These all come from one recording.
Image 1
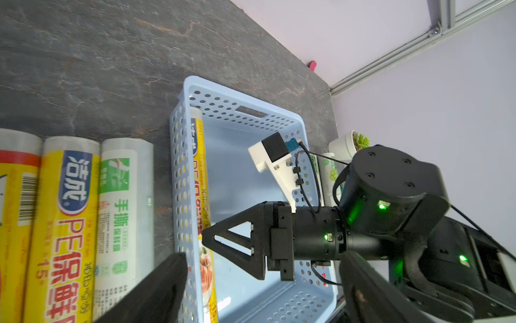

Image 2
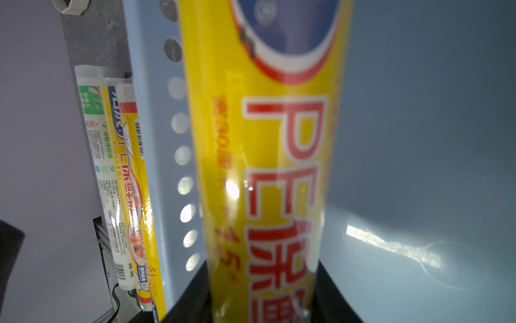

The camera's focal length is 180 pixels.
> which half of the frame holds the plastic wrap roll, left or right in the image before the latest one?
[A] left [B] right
A
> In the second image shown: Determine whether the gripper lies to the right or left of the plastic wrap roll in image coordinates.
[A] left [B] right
B
